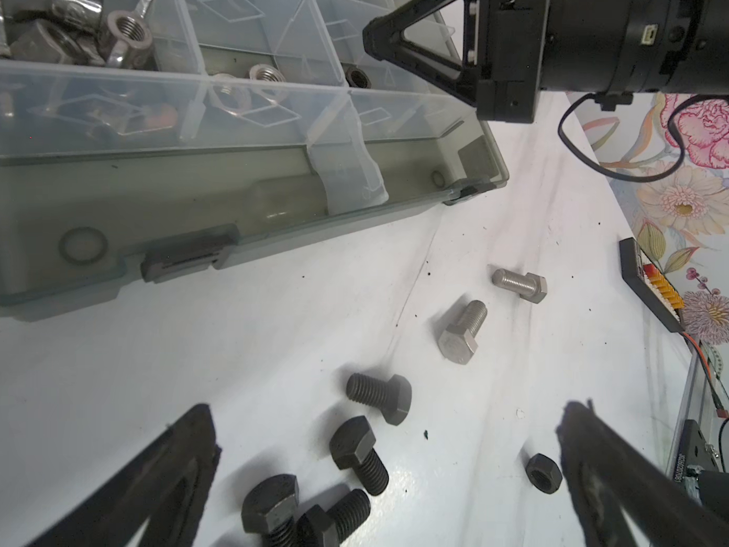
gripper lateral delta to the black screw near (368, 391) (m): left 0.010
fingertips to the black screw near (368, 391) along approach axis (m): 0.073
end effector to the black nut near (542, 469) axial (m): 0.091
the silver screw near (528, 286) approach depth from fingertips (m): 0.194
